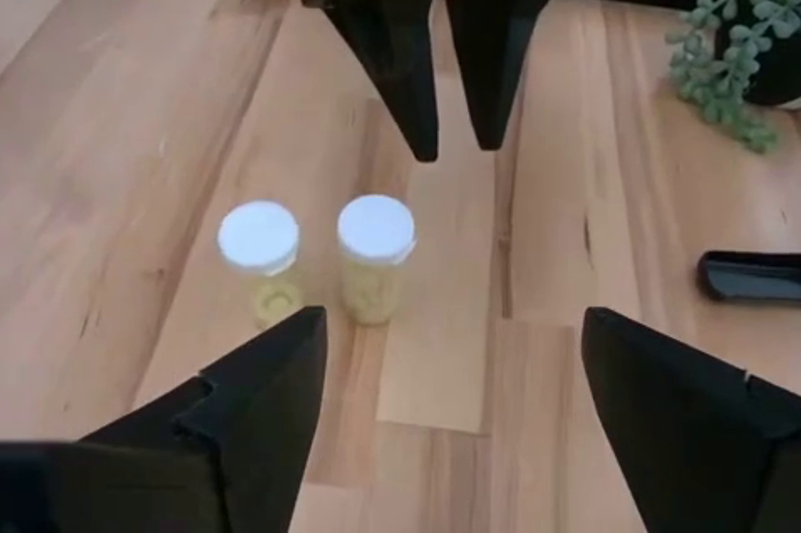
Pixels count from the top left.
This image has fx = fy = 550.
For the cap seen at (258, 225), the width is 26 mm.
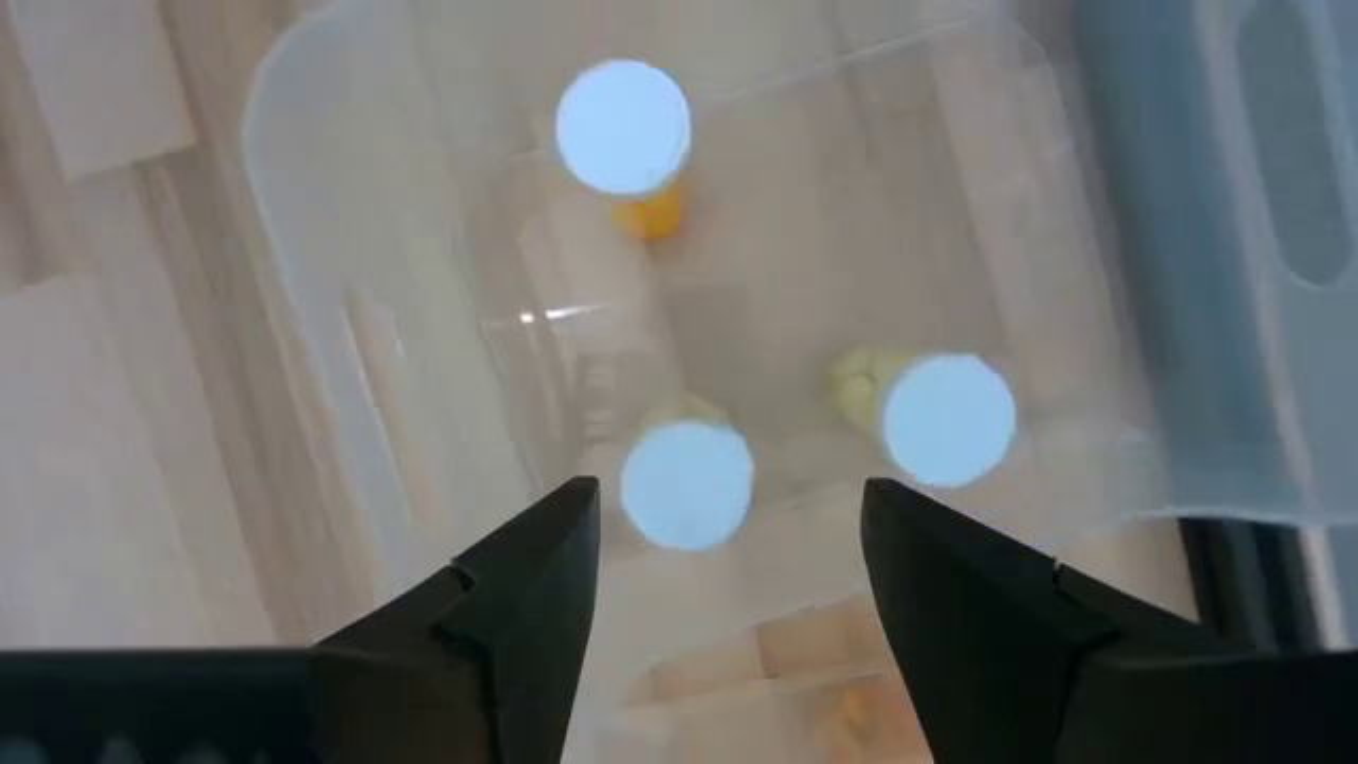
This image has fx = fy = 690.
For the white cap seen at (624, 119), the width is 25 mm.
